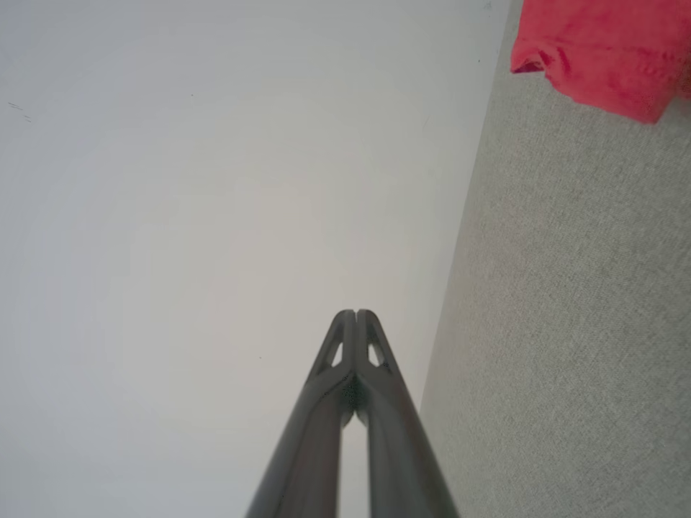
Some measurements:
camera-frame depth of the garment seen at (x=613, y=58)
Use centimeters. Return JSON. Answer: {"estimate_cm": 12.0}
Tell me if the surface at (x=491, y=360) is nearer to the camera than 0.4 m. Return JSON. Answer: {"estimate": true}
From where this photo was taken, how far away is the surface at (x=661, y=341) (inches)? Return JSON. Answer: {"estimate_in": 5.4}
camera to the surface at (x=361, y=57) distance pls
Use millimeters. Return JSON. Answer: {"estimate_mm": 503}
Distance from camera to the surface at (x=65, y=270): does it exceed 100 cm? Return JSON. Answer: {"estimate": false}
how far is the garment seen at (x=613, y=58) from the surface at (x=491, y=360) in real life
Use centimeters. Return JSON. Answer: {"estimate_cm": 23.1}
